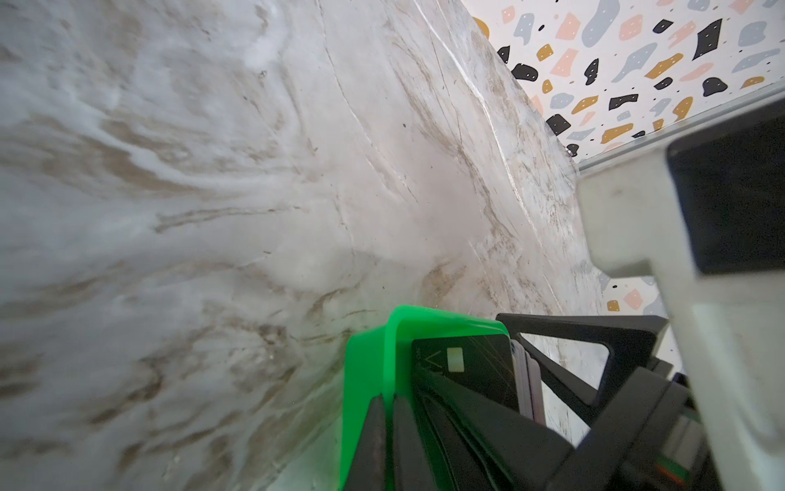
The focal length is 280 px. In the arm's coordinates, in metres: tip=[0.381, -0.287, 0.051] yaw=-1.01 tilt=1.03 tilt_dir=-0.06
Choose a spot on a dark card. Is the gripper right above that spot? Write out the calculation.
Dark card: at (472, 360)
Spot straight below the gripper: (339, 400)
Gap right in the image: about 0.051 m
Gap up in the image: about 0.014 m
Image right, in the arm's axes = (cos(yaw), sin(yaw)) = (cos(-1.01), sin(-1.01)) = (0.532, -0.847)
Image up, in the arm's axes = (-sin(yaw), cos(yaw)) = (0.847, 0.532)
Move = gap right * image right + gap up * image up = 0.051 * (0.532, -0.847) + 0.014 * (0.847, 0.532) = (0.039, -0.036) m
Target = tip + move = (0.381, -0.287) + (0.039, -0.036) = (0.420, -0.323) m
Distance to move = sqrt(0.039^2 + (-0.036)^2) = 0.053 m
Lined up (within 0.02 m)? 0.053 >= 0.02, so no
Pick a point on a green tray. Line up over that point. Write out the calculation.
Green tray: at (377, 370)
Spot straight below the gripper: (339, 400)
Gap right in the image: about -0.004 m
Gap up in the image: about 0.012 m
Image right, in the arm's axes = (cos(yaw), sin(yaw)) = (cos(-1.01), sin(-1.01)) = (0.532, -0.847)
Image up, in the arm's axes = (-sin(yaw), cos(yaw)) = (0.847, 0.532)
Move = gap right * image right + gap up * image up = -0.004 * (0.532, -0.847) + 0.012 * (0.847, 0.532) = (0.008, 0.010) m
Target = tip + move = (0.381, -0.287) + (0.008, 0.010) = (0.389, -0.277) m
Distance to move = sqrt(0.008^2 + 0.010^2) = 0.013 m
Already lined up (within 0.02 m)? 0.013 < 0.02, so yes
